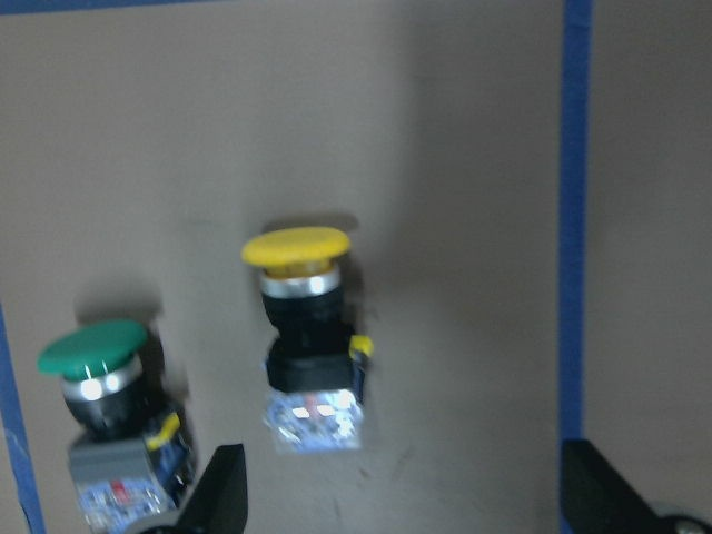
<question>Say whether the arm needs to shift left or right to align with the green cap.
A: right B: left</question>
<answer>B</answer>
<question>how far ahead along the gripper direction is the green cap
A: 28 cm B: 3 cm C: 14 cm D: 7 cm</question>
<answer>B</answer>
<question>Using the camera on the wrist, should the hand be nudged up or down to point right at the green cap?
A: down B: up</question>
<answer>B</answer>
